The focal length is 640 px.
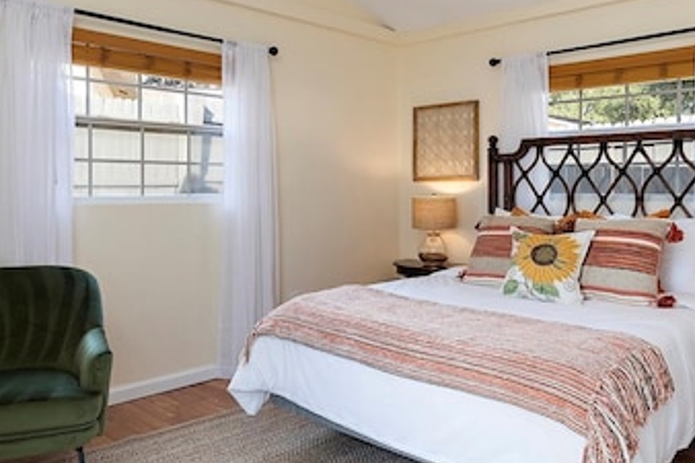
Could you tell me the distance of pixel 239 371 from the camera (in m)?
3.20

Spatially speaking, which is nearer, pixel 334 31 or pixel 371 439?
pixel 371 439

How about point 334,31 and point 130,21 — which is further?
point 334,31

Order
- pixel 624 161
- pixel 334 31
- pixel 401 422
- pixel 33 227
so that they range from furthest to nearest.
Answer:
pixel 334 31, pixel 624 161, pixel 33 227, pixel 401 422

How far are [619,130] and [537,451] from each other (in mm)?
2744

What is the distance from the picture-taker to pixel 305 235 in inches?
189

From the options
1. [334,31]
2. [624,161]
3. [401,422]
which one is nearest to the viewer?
[401,422]

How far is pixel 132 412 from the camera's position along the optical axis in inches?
146

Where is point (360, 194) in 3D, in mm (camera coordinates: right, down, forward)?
(111, -310, 5192)

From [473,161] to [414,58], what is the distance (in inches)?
43.3

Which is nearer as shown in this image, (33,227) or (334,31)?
(33,227)

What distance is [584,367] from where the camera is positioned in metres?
2.20

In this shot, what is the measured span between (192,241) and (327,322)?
1.61m

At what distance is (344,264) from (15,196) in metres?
2.52

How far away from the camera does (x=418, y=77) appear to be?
5305 mm

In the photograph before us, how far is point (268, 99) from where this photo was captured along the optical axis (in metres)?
4.37

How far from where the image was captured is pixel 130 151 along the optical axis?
13.0 ft

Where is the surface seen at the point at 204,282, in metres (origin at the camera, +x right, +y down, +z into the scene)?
(-0.95, 0.33, 4.27)

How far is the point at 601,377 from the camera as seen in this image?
7.11 ft

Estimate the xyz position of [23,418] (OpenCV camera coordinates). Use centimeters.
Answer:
(-121, 69, 244)

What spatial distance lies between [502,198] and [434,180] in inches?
27.7

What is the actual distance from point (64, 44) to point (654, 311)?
332 centimetres

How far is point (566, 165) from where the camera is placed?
440 centimetres
